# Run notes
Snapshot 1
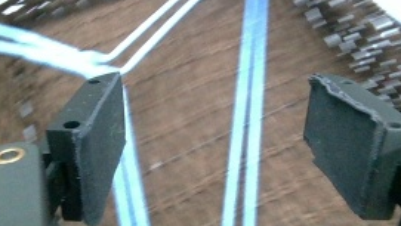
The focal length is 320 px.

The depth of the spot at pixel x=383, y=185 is 0.08 meters.
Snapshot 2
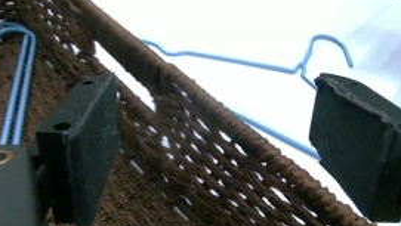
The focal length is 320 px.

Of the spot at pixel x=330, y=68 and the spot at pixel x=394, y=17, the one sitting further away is the spot at pixel x=394, y=17.
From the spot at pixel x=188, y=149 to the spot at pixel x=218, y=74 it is 0.17 meters.
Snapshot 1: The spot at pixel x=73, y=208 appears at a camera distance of 0.08 meters.
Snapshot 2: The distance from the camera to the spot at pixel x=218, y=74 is 0.36 meters.
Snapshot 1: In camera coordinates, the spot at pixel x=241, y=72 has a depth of 0.26 meters.
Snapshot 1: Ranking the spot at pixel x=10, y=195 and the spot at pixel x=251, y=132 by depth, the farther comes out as the spot at pixel x=251, y=132.
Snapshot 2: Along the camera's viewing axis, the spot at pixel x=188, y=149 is 0.20 meters out.
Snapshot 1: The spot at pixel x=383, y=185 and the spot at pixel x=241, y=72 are 0.19 meters apart.
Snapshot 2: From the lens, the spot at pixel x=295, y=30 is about 0.43 meters away.
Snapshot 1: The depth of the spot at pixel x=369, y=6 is 0.23 meters.
